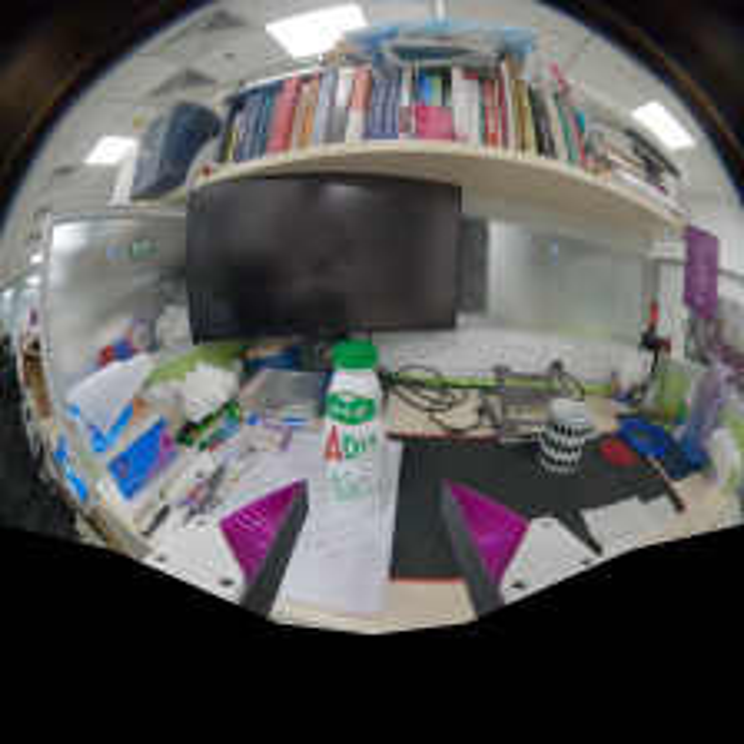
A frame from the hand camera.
Hit the cup from its left side, as seen in the image: would it move toward the picture's middle? -> no
If someone pokes the right side of the white plastic bottle at [353, 426] from the camera's perspective, does it slide farther or closer with respect to the cup? -> farther
